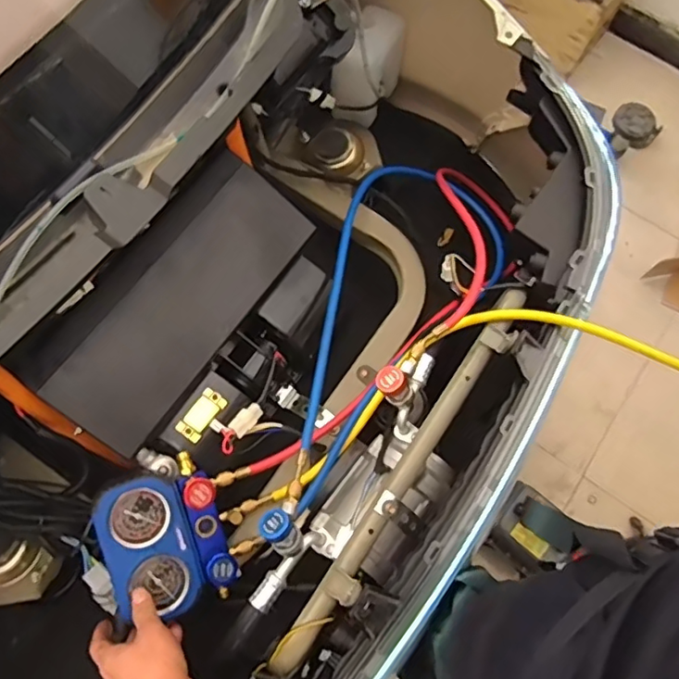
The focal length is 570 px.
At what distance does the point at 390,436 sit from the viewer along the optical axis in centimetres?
69.5

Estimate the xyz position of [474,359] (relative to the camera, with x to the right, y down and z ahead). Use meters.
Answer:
(0.155, 0.024, 0.657)

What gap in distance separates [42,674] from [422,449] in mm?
604

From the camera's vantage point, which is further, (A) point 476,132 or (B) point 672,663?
(A) point 476,132

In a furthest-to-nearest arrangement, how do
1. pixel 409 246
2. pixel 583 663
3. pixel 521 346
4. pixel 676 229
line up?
pixel 676 229, pixel 409 246, pixel 521 346, pixel 583 663

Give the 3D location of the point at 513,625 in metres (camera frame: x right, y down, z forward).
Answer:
(0.139, 0.230, 0.453)

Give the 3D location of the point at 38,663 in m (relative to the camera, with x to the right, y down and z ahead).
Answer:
(-0.408, 0.439, 0.750)

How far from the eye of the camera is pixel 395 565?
65.0 centimetres

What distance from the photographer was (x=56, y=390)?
1.998ft

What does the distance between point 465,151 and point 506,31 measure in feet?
1.18

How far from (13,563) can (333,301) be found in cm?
50.1

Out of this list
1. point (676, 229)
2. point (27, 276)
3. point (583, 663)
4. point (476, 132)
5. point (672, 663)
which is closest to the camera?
point (672, 663)

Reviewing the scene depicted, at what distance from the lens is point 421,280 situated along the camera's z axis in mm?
823

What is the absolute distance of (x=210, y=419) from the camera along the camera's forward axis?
0.66 meters

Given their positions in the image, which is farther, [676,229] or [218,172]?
[676,229]

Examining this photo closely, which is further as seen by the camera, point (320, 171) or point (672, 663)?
point (320, 171)

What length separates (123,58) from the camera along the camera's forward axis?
119.1cm

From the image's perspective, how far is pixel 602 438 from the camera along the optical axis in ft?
4.96

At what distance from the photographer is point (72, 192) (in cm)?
54.5

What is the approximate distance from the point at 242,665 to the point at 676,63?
7.689 ft

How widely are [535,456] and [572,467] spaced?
97 millimetres

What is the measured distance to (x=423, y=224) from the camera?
1042 mm

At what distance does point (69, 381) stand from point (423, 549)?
1.375ft
